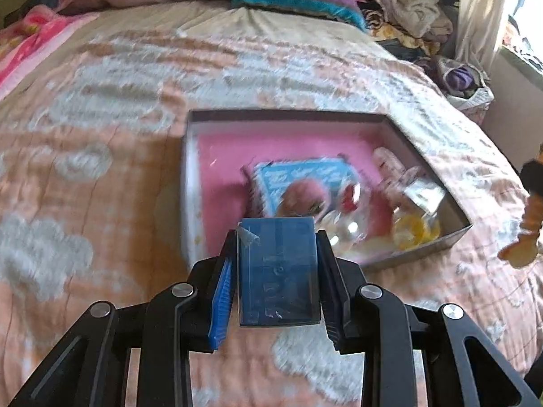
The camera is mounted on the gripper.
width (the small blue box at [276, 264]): 28 mm
